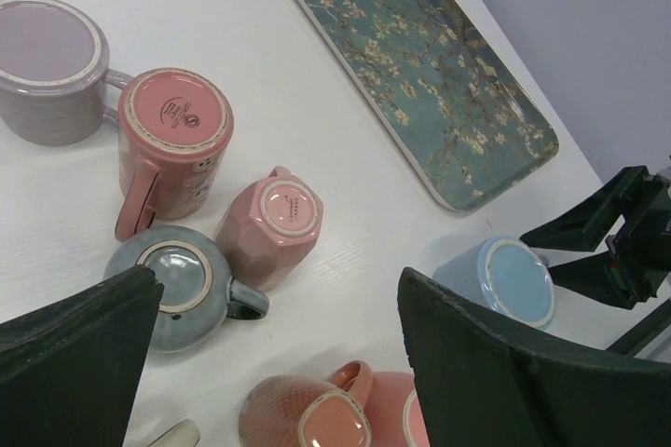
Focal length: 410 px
<question>If this photo were rotated a full 360 degrees, would the blue mug at column 499, row 274 end up to the left or right of the lilac mug at column 34, row 44?</question>
<answer>right</answer>
<question>Does a rightward nudge carry the blue mug at column 499, row 274 away from the centre or toward the centre of the image?</question>
<answer>away from the centre</answer>
<question>If you stood in front of the camera looking at it, would the lilac mug at column 34, row 44 be on your right?</question>
<answer>yes</answer>
